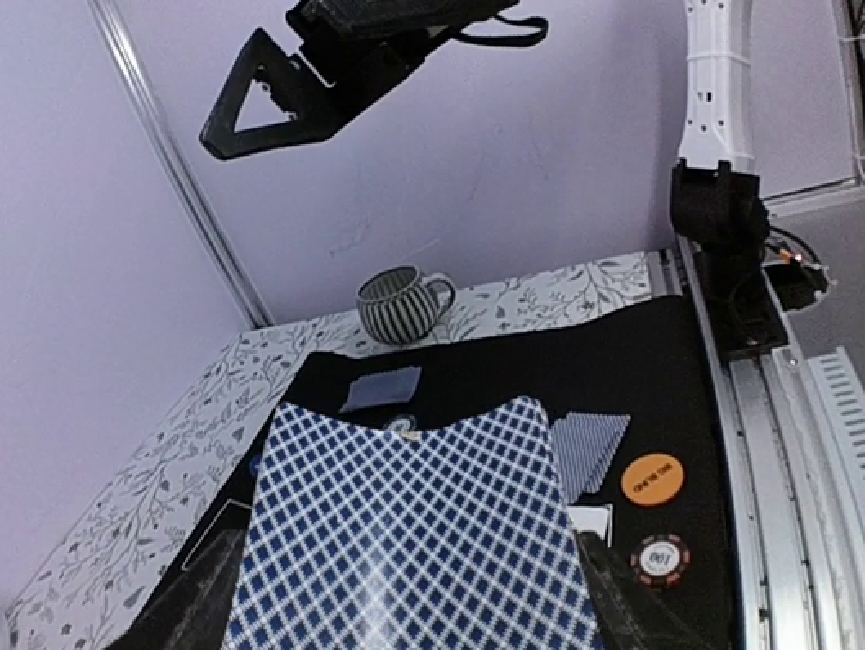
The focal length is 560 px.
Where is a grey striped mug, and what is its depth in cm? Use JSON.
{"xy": [403, 303], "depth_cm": 69.1}
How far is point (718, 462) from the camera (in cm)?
37.0
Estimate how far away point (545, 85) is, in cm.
67.5
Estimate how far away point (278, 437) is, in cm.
11.4
